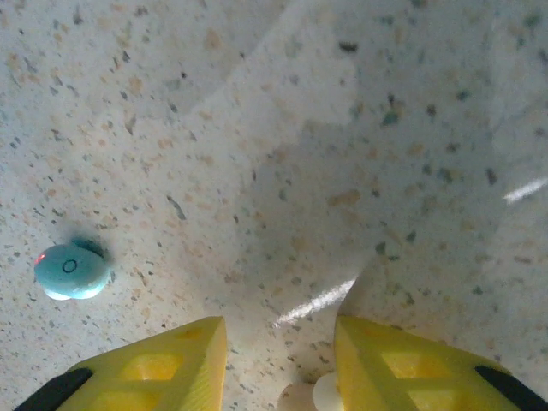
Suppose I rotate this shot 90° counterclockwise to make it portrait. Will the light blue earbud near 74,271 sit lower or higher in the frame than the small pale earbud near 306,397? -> lower
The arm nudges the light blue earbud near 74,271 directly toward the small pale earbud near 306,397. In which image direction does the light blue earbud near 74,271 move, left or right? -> right
